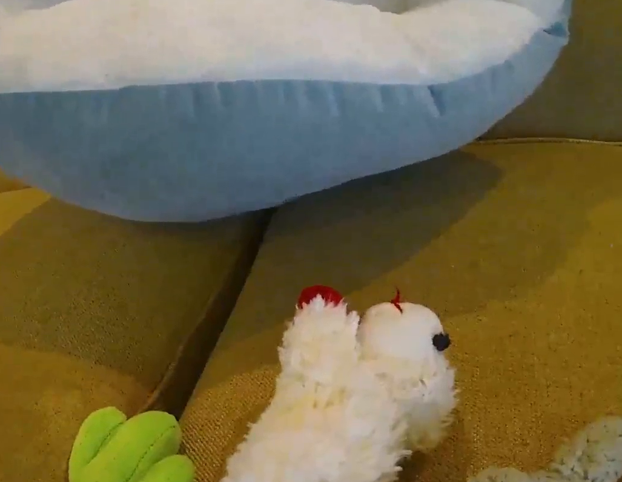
- Can you tell me which is farther away, the surface at <262, 218> or the surface at <103, 387>?
- The surface at <262, 218>
- How much more distant from the viewpoint is the surface at <592, 5> than the surface at <252, 27> in centimetres?
- 24.5 cm
- Note to self: check how much farther the surface at <363, 108> is from the camera than the surface at <372, 321>. [centimetres]
- 7.5 cm
- how far away is the surface at <206, 28> from the camera in this shot
[centimetres]
- 36.7 cm
